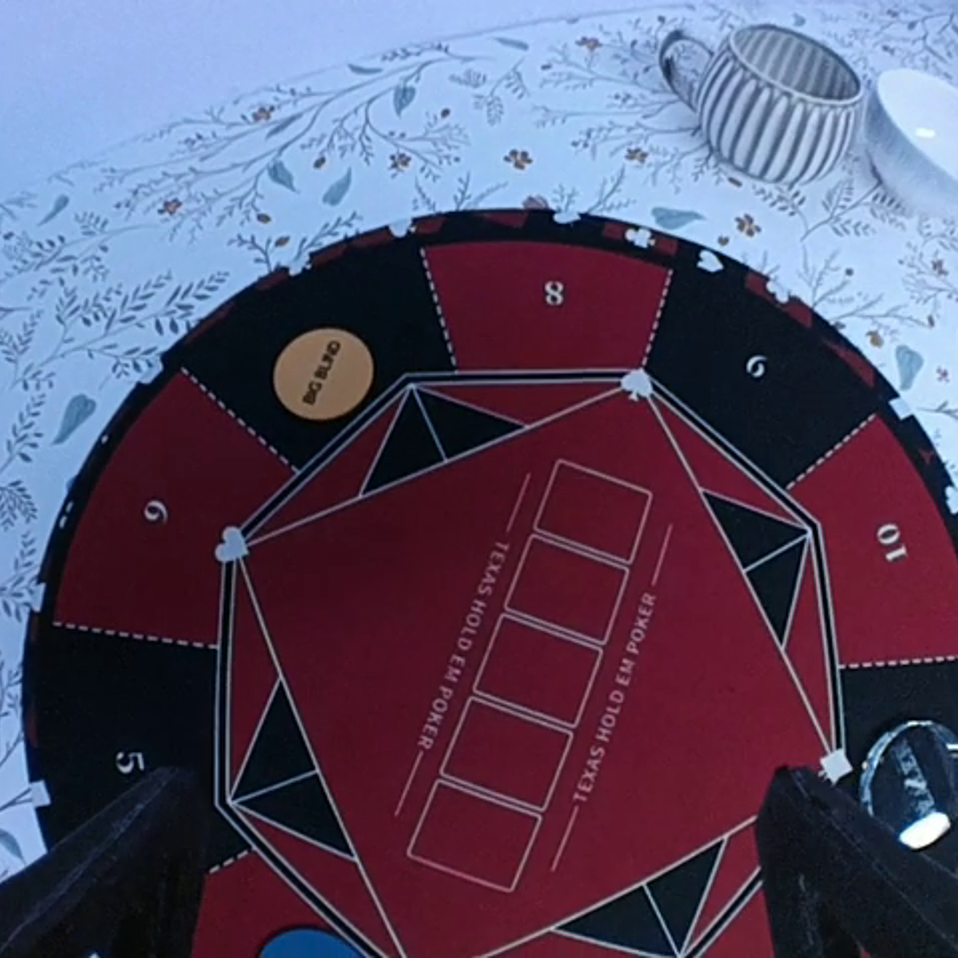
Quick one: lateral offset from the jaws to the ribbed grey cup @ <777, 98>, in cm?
For the ribbed grey cup @ <777, 98>: 16.2 centimeters right.
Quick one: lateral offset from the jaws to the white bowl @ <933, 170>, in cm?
For the white bowl @ <933, 170>: 26.7 centimeters right.
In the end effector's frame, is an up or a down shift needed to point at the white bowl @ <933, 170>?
In the gripper's own frame, pointing straight at the white bowl @ <933, 170> requires the gripper to move up.
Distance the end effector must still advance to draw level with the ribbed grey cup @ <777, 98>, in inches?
Approximately 12.1 inches.
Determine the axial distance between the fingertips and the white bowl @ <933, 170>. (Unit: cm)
30.0 centimeters.
